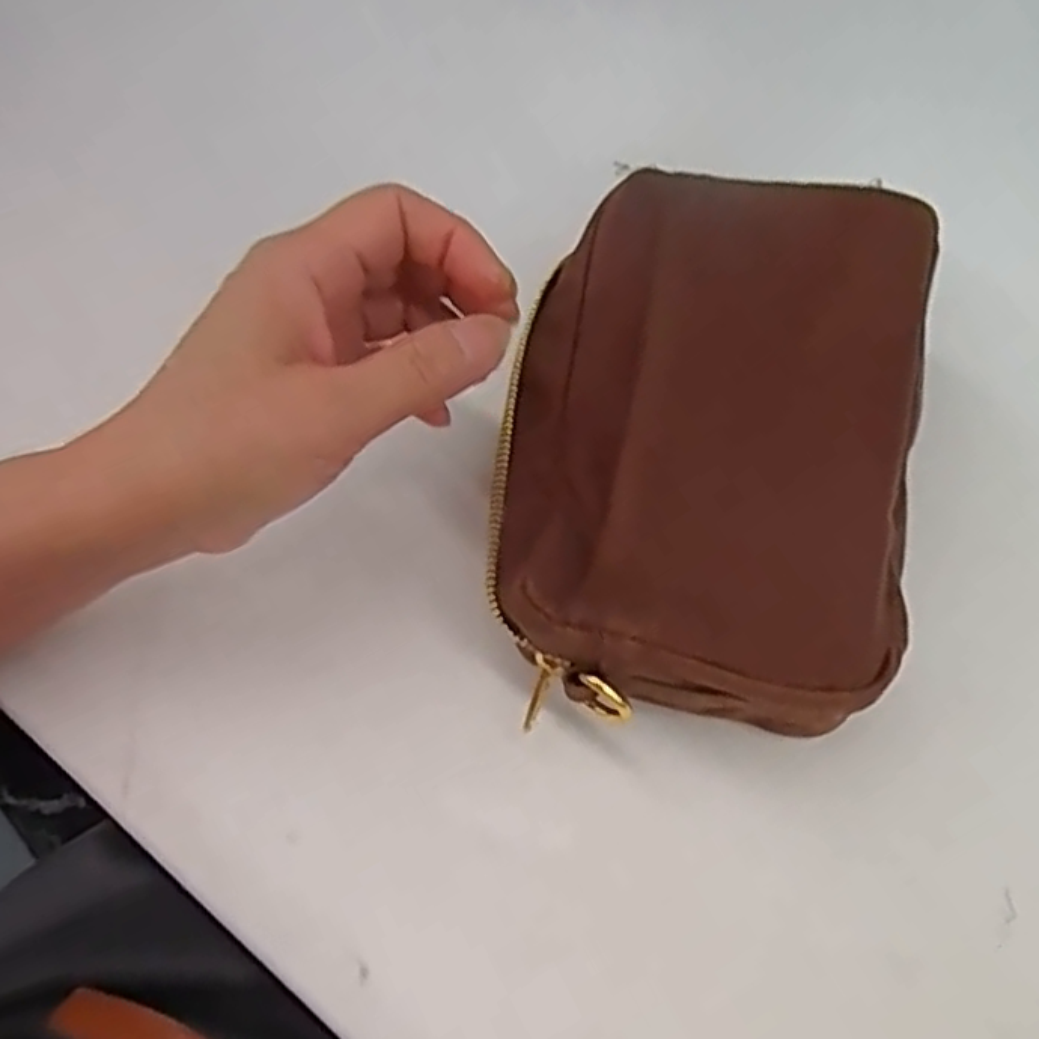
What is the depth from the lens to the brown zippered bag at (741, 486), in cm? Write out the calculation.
Edges: (712, 177), (712, 718)
True size parallel to the image plane ≈ 18.2 cm
Size in the image = 718 - 177 = 541 px
Focal length ≈ 930 px
Depth = focal length * true size / size in the image = 930 * 18.2 / 541 = 31.3 cm
